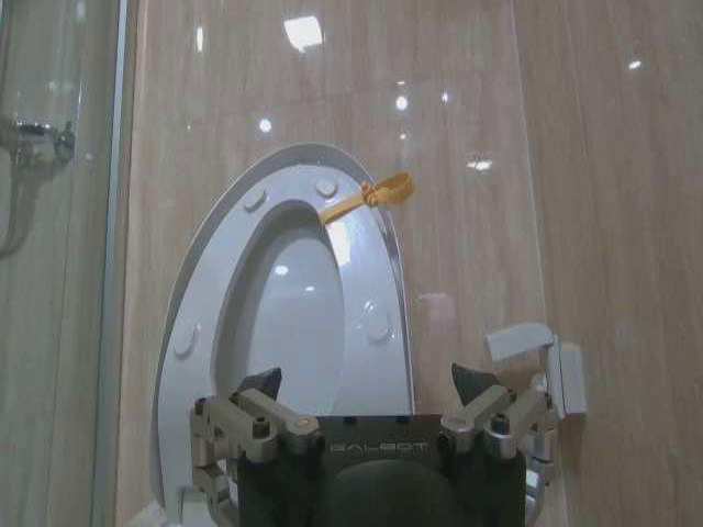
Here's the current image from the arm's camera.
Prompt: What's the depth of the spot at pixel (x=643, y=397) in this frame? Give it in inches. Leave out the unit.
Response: 16.1

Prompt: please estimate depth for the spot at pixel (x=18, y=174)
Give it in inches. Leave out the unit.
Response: 38.0

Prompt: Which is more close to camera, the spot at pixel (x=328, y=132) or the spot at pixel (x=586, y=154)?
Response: spot at pixel (x=586, y=154)

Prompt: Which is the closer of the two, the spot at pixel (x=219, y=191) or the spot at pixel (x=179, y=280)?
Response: spot at pixel (x=179, y=280)

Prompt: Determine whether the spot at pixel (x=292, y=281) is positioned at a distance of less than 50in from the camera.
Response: Yes.

